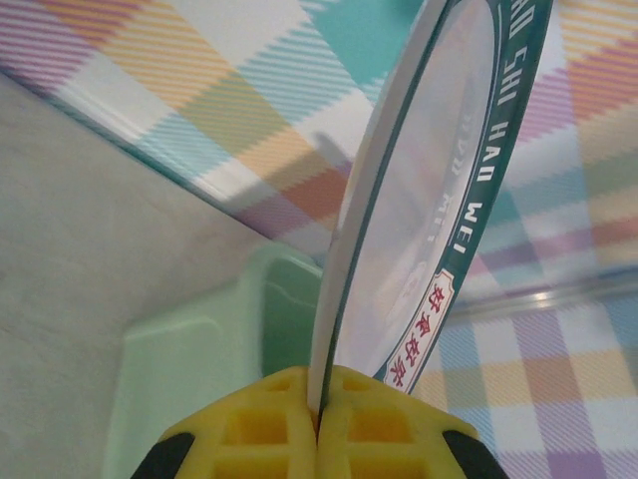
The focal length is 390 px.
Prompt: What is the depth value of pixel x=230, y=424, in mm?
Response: The camera is 68mm from pixel x=230, y=424.

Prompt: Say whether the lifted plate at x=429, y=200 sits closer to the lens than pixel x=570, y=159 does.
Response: Yes.

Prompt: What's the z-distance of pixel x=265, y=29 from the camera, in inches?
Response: I'd estimate 13.3in.

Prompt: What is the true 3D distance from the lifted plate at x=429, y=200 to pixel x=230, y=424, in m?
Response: About 0.119m, straight-line.

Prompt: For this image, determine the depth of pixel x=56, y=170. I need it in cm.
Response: Approximately 36.8cm.

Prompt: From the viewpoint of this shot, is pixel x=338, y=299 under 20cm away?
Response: Yes.

